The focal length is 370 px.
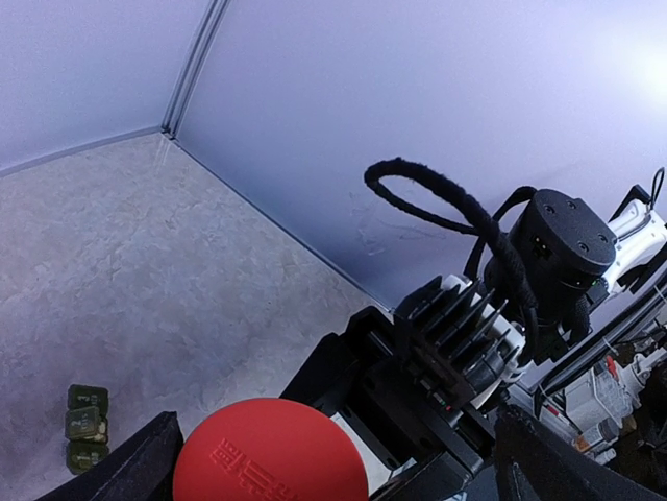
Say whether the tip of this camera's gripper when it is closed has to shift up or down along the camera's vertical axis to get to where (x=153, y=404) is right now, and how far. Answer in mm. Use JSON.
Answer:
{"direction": "down", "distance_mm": 110}

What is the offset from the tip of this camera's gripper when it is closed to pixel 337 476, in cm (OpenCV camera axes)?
(-0.1, 0.4, -1.5)

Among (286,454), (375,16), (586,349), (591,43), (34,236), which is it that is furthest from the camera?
(586,349)

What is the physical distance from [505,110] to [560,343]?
0.449 metres

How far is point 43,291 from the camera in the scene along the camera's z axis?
339 mm

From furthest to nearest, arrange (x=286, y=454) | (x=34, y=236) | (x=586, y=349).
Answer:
(x=586, y=349) > (x=34, y=236) > (x=286, y=454)

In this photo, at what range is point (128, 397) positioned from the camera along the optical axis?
12.69 inches

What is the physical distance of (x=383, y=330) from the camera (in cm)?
17.4

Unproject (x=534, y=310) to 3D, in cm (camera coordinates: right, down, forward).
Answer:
(6.3, 1.9, 10.3)

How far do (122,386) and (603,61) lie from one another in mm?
796

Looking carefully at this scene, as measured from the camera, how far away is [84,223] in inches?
17.33

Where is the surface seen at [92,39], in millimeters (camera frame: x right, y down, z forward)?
(-389, -340, 432)

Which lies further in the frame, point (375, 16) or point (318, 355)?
point (375, 16)

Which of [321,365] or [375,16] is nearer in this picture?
[321,365]

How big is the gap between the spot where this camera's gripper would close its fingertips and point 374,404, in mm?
77

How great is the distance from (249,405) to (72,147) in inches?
26.77

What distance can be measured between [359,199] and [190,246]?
1.058 feet

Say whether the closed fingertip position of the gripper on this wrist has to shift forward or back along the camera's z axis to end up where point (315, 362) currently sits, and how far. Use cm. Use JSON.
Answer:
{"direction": "forward", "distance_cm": 6.6}

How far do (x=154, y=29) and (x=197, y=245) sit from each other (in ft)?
1.364

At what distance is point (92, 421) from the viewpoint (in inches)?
9.74

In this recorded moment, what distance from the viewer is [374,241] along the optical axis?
0.709m

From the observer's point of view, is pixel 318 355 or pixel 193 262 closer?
pixel 318 355

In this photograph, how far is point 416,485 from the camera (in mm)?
126

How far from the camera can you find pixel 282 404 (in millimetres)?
90

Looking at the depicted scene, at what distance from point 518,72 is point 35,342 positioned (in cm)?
74.9

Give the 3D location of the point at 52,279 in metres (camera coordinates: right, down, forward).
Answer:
(-0.344, 0.034, 0.357)

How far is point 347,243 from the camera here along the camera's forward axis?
2.407 ft
